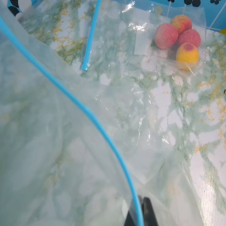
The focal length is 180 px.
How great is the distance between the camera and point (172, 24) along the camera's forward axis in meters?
0.503

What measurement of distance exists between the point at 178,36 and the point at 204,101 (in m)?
0.197

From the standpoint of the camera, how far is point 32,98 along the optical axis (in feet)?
1.461

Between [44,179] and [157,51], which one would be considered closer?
[44,179]

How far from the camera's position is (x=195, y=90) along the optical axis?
17.60 inches

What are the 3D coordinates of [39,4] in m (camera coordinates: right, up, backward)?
(-0.236, 0.333, -0.605)

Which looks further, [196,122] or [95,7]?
[95,7]

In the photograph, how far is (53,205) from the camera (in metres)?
0.343

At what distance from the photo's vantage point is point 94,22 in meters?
0.540

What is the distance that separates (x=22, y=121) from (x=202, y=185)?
1.338 feet

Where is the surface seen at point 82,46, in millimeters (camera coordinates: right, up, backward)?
(-84, 181, -521)

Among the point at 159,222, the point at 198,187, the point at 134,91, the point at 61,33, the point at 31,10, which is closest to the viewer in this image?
the point at 159,222

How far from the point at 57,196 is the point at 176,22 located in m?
0.514

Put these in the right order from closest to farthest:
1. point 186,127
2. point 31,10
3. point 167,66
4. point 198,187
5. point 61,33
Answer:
point 198,187 < point 186,127 < point 167,66 < point 61,33 < point 31,10

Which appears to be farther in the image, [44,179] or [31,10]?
[31,10]

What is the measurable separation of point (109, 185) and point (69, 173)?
8.5 centimetres

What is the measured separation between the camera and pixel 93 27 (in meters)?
0.532

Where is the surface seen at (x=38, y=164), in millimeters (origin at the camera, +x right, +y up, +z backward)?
(-145, -95, -377)

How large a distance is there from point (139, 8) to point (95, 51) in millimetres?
223

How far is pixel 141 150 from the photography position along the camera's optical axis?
381 mm

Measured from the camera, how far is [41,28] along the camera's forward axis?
55.2 cm

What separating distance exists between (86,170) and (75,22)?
1.407 ft

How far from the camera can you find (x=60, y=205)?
342 millimetres
